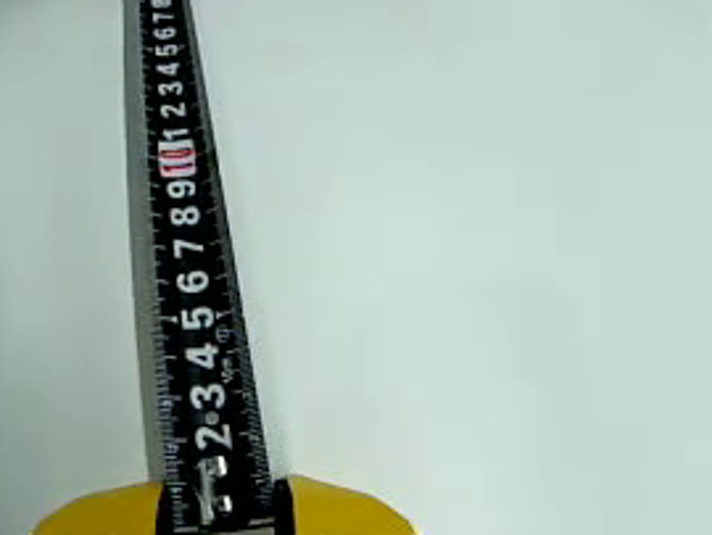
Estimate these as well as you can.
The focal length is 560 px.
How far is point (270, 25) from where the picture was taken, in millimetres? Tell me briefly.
Its depth is about 200 mm.

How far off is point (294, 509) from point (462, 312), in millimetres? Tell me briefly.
Somewhere around 81 mm.

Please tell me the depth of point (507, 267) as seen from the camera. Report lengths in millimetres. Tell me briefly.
That's 169 mm.

